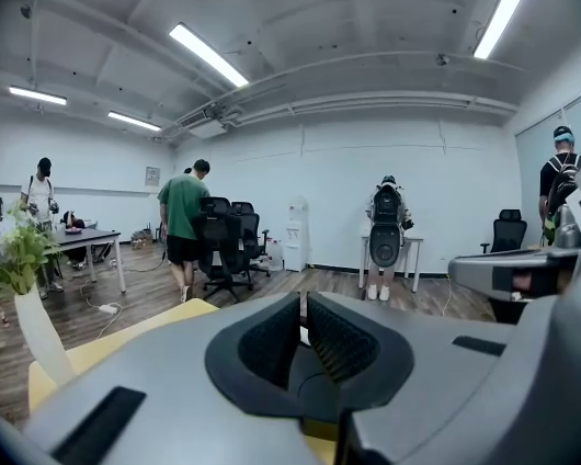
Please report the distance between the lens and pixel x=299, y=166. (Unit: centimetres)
281.6 centimetres
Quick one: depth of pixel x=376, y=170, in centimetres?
231.1 centimetres
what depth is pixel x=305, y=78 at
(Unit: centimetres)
209.4 centimetres
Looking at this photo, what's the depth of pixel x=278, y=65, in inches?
80.3 inches
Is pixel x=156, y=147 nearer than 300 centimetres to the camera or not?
No
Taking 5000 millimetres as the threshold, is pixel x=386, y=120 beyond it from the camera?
No
